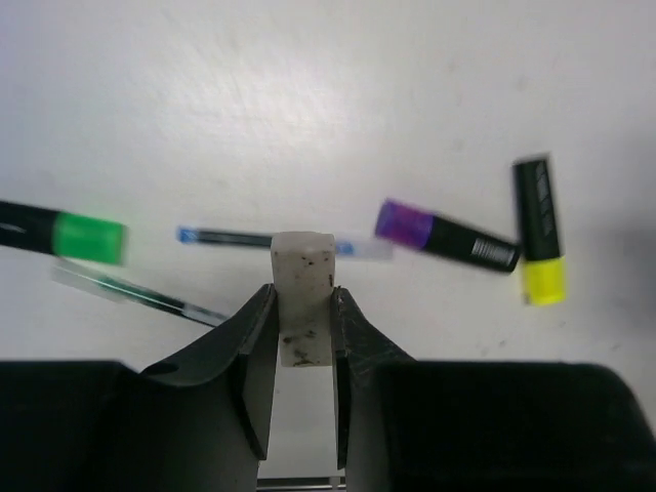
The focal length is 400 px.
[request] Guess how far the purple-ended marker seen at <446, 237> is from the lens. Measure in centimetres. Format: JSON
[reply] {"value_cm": 26.7}
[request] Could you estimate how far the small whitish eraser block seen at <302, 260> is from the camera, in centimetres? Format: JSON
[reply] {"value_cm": 13.1}
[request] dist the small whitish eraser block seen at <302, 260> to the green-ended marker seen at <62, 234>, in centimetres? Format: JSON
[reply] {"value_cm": 17.6}
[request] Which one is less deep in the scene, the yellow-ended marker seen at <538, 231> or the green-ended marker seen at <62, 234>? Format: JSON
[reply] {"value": "green-ended marker"}
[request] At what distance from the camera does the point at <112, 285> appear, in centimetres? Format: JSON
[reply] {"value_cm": 25.0}
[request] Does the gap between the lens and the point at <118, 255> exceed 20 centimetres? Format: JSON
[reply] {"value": true}
